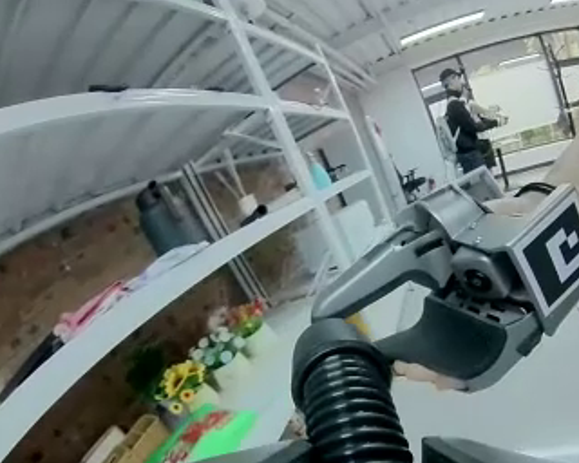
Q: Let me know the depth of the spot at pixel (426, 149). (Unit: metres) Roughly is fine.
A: ~4.97 metres
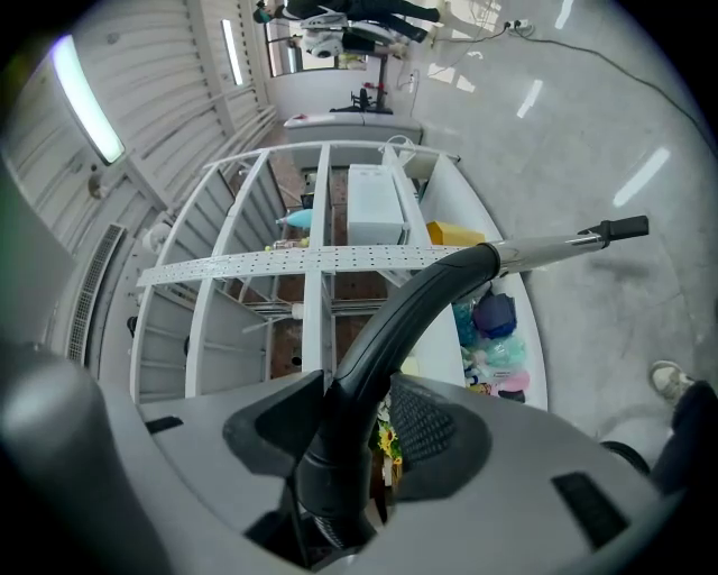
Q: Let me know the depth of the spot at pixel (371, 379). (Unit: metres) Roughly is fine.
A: ~0.10 metres
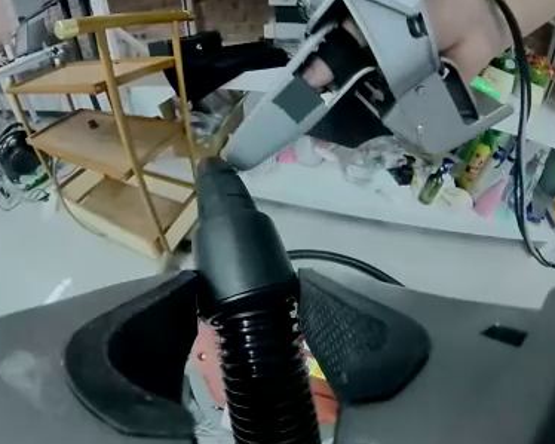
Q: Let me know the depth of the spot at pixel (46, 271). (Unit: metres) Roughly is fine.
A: ~0.68 metres
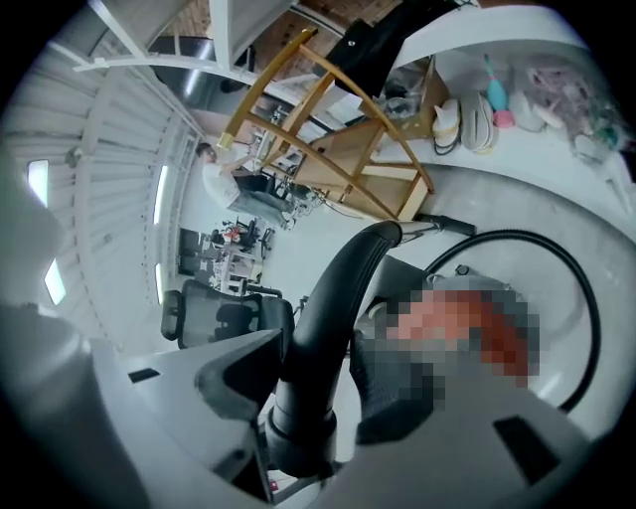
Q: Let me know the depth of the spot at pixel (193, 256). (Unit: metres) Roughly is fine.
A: ~4.05 metres
